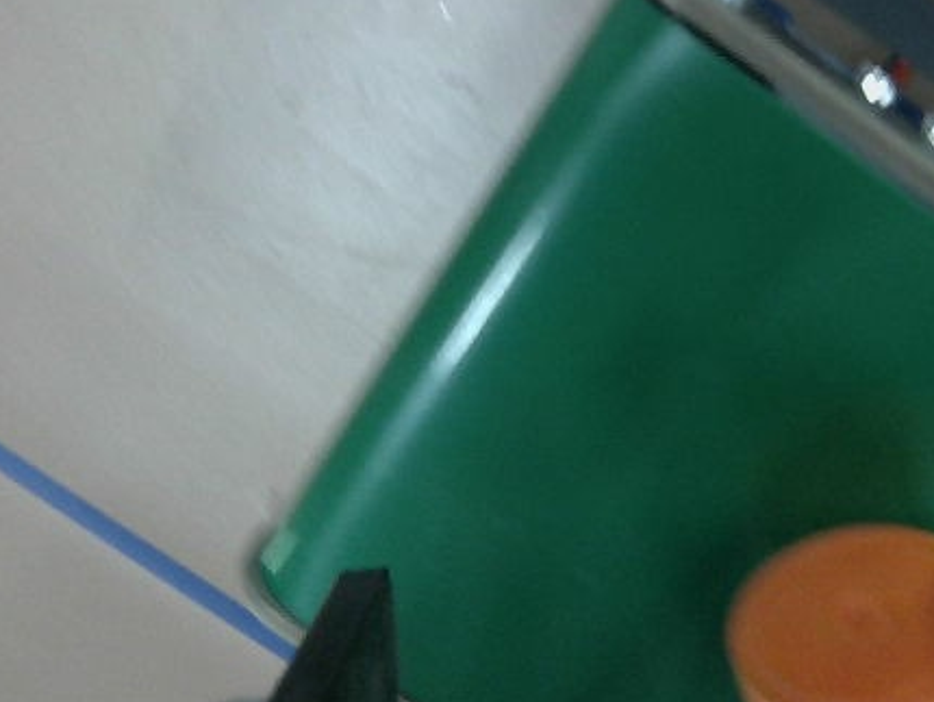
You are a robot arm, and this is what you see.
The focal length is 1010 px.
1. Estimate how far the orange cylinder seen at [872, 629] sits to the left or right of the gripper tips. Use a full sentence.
Taken left-right from the claw, the orange cylinder seen at [872, 629] is located 0.033 metres right.
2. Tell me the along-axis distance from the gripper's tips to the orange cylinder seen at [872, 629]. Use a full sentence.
To be level with the orange cylinder seen at [872, 629], the gripper must still advance 0.018 metres.
